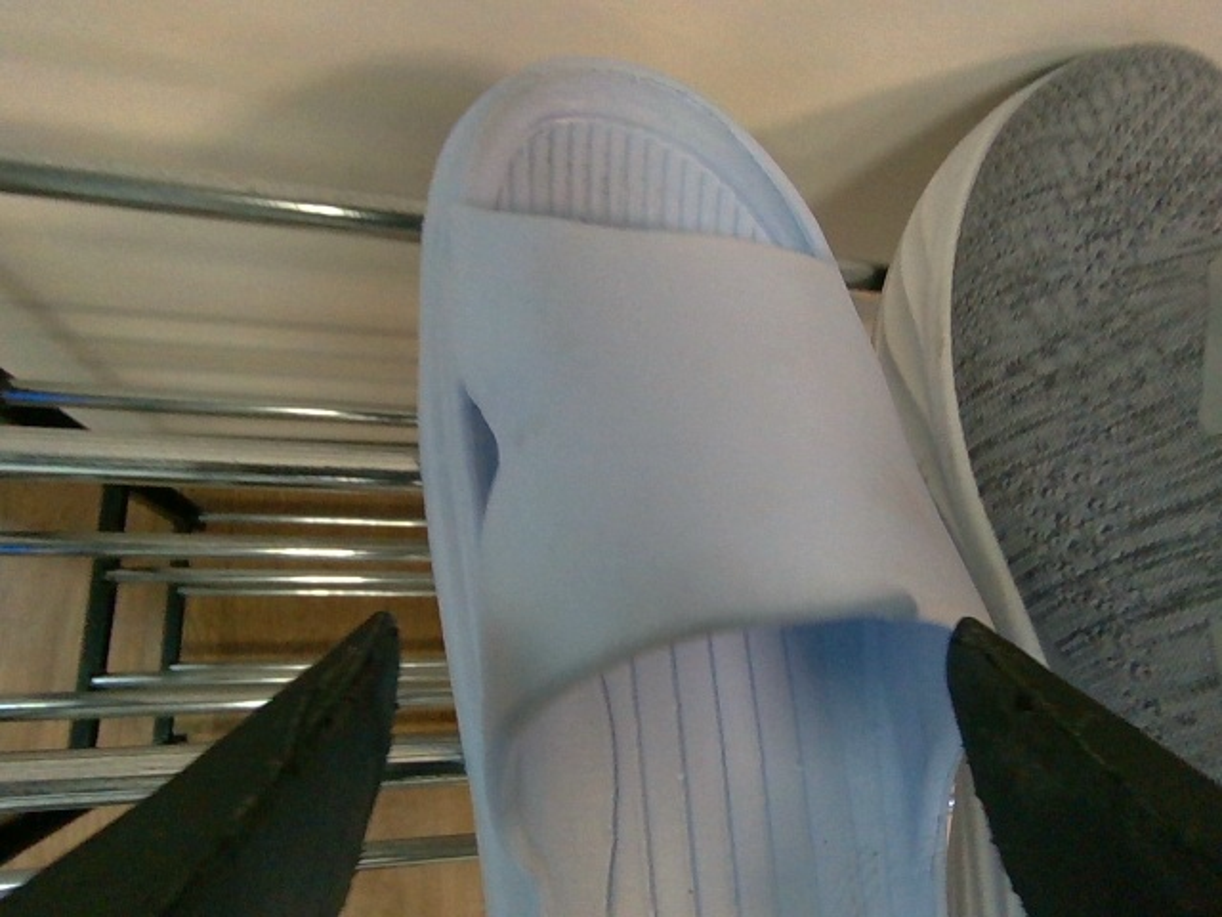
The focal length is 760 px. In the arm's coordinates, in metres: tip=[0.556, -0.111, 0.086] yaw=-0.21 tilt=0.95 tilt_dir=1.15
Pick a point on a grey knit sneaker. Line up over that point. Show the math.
Grey knit sneaker: at (1091, 381)
Spot straight below the gripper: (658, 643)
Offset right in the image ≈ 0.097 m
Offset up in the image ≈ 0.058 m
Image right, in the arm's axes = (cos(yaw), sin(yaw)) = (cos(-0.21), sin(-0.21)) = (0.978, -0.208)
Image up, in the arm's axes = (-sin(yaw), cos(yaw)) = (0.208, 0.978)
Move = offset right × image right + offset up × image up = 0.097 × (0.978, -0.208) + 0.058 × (0.208, 0.978) = (0.107, 0.037) m
New position = tip + move = (0.556, -0.111) + (0.107, 0.037) = (0.663, -0.074) m
Length of the move = √(0.107² + 0.037²) = 0.113 m
Lined up before moving (within 0.02 m)? 0.113 ≥ 0.02, so no
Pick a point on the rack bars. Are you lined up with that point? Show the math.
Rack bars: at (209, 201)
Spot straight below the gripper: (658, 643)
Offset right in the image ≈ -0.082 m
Offset up in the image ≈ 0.091 m
Image right, in the arm's axes = (cos(yaw), sin(yaw)) = (cos(-0.21), sin(-0.21)) = (0.978, -0.208)
Image up, in the arm's axes = (-sin(yaw), cos(yaw)) = (0.208, 0.978)
Move = offset right × image right + offset up × image up = -0.082 × (0.978, -0.208) + 0.091 × (0.208, 0.978) = (-0.061, 0.106) m
New position = tip + move = (0.556, -0.111) + (-0.061, 0.106) = (0.495, -0.005) m
Length of the move = √((-0.061)² + 0.106²) = 0.122 m
Lined up (within 0.02 m)? 0.122 ≥ 0.02, so no
